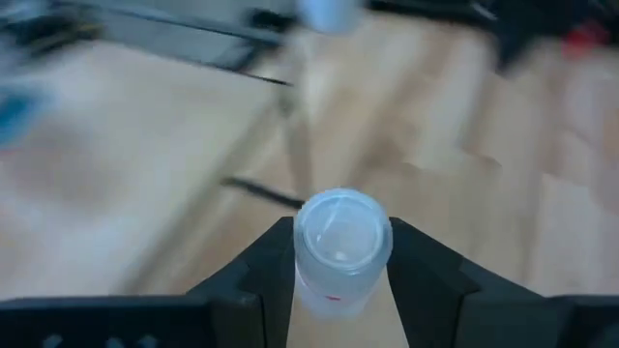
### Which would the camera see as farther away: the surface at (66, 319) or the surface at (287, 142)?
surface at (287, 142)

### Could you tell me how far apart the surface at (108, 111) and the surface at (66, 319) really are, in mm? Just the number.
209

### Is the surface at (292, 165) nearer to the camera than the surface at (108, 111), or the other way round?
surface at (108, 111)

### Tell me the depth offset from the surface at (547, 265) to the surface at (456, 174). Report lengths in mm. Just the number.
65

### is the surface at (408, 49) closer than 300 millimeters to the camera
No.

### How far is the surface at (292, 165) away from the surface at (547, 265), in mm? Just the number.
256

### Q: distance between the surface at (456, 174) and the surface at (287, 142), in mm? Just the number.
191

